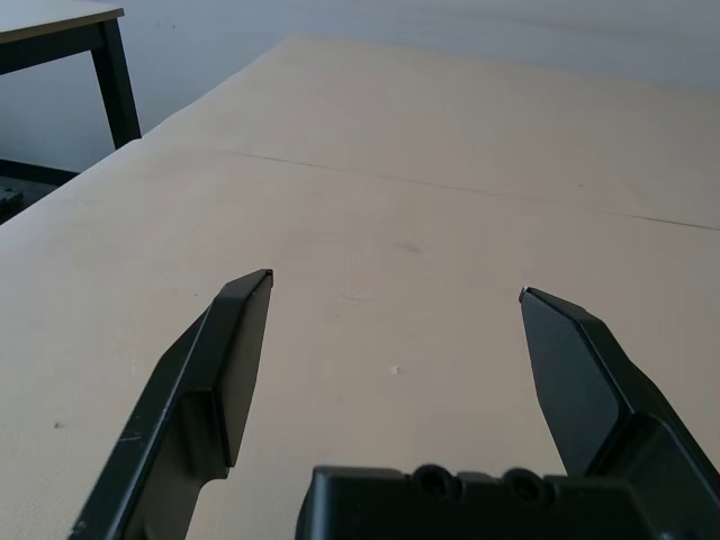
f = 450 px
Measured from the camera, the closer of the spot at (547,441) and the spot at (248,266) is the spot at (547,441).
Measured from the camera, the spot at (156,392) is 3 in away.
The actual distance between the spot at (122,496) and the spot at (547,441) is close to 7 in.
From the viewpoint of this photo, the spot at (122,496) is 2 in away.
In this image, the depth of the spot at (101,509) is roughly 2 in.
